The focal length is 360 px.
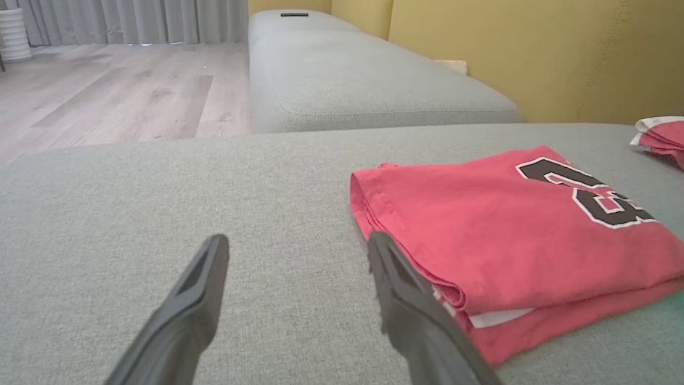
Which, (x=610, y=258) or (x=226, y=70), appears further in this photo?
(x=226, y=70)

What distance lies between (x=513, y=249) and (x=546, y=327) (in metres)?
0.05

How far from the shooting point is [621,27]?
698mm

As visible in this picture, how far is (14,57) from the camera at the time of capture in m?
2.42

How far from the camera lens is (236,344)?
7.77 inches

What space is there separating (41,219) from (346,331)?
0.922 feet

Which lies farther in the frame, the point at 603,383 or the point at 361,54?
the point at 361,54

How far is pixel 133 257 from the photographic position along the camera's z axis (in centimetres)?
24.4

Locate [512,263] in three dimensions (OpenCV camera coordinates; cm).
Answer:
(10.8, 4.6, 23.8)

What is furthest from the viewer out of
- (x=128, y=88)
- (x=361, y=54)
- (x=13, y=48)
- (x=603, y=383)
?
(x=13, y=48)

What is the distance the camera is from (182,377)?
0.07 meters

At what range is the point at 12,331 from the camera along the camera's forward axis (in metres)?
0.18

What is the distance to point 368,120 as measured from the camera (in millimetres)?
717

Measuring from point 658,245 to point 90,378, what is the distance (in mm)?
379

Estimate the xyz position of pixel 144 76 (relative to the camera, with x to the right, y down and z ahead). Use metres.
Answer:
(-1.300, -0.770, 2.221)

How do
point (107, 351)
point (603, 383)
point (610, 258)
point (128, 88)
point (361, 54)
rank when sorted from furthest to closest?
point (128, 88) → point (361, 54) → point (610, 258) → point (603, 383) → point (107, 351)

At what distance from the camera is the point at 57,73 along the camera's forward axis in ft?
7.20

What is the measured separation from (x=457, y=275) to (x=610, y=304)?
11.4 centimetres

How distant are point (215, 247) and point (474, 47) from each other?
1134mm

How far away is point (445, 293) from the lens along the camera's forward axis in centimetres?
21.4

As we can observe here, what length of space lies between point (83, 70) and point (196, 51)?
3.183ft

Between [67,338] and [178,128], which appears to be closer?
[67,338]

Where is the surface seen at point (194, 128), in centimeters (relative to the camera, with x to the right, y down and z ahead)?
(-63.6, -27.6, 147.8)
